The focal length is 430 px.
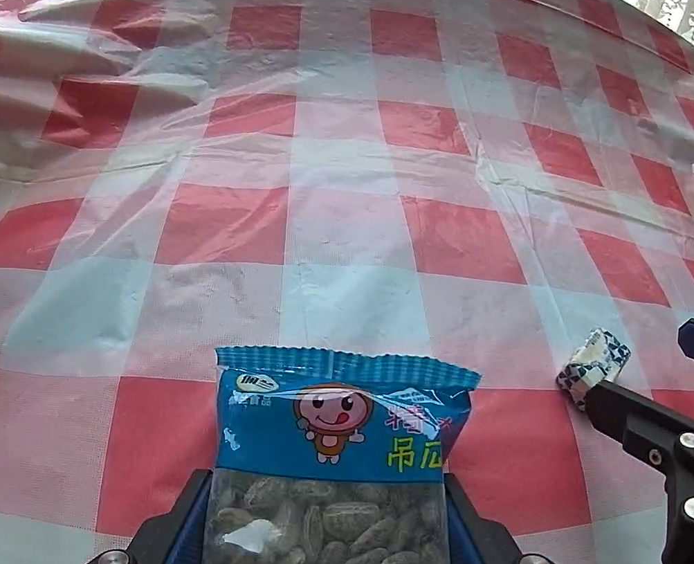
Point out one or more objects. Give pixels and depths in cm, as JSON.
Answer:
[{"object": "red-and-white checked tablecloth", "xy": [303, 183], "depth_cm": 21.8}]

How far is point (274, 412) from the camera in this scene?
0.354ft

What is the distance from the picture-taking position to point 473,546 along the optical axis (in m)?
0.076

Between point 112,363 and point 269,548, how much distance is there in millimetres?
90

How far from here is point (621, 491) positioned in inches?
4.96

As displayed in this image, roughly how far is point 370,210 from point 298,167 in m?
0.051

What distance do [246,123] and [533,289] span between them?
0.194 m

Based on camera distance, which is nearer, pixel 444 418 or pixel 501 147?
pixel 444 418

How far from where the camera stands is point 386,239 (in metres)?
0.195

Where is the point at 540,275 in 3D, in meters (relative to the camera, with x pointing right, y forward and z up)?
(0.095, 0.197, 0.006)

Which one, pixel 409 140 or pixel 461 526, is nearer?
pixel 461 526

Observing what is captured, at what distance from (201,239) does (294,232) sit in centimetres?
4.2

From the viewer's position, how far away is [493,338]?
166 mm

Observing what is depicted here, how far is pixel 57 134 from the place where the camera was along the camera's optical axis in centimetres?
22.1

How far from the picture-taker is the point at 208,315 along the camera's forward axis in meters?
0.155

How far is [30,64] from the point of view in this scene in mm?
200

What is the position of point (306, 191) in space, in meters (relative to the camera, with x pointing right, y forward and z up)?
(-0.020, 0.213, 0.046)

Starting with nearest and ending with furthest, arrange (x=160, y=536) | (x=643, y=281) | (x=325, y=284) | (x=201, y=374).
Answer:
(x=160, y=536), (x=201, y=374), (x=325, y=284), (x=643, y=281)
